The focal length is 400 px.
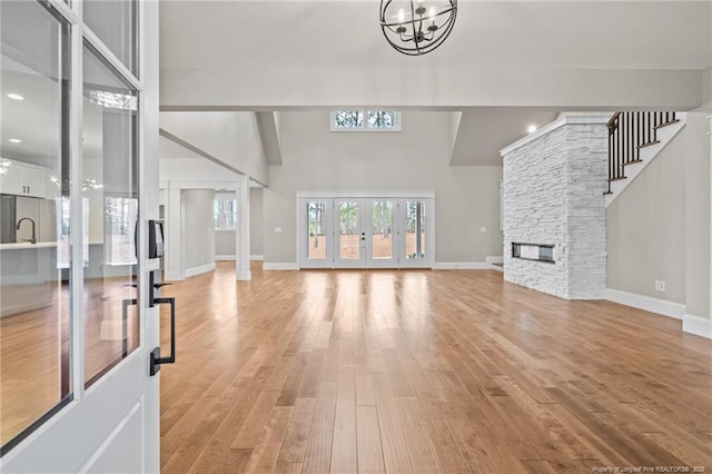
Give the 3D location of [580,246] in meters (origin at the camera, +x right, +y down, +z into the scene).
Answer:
(3.50, 0.15, 6.29)

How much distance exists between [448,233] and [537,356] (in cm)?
814

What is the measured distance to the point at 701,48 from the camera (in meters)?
3.79

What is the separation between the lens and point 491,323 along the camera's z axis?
15.7 feet

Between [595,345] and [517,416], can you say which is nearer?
[517,416]

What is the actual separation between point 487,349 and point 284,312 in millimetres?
2814

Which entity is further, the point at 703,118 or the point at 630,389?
the point at 703,118

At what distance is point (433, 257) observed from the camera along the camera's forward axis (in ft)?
37.7

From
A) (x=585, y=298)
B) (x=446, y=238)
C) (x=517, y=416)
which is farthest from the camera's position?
(x=446, y=238)

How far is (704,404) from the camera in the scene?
2.53 metres

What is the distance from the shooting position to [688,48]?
3797 mm

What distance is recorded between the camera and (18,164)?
633 mm

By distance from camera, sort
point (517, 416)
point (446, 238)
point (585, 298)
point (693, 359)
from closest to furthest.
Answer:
1. point (517, 416)
2. point (693, 359)
3. point (585, 298)
4. point (446, 238)

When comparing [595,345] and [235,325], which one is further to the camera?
[235,325]

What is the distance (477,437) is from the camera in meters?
2.12

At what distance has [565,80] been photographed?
4125mm

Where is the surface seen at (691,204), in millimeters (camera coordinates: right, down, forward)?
(3499, -342, 4203)

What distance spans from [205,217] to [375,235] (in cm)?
469

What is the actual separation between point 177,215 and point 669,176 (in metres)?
8.87

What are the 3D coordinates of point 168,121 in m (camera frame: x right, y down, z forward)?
(-2.34, -1.44, 5.03)

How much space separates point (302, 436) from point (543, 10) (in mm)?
3836

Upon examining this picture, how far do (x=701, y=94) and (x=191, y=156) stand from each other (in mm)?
8485

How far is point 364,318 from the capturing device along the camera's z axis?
5.02 metres
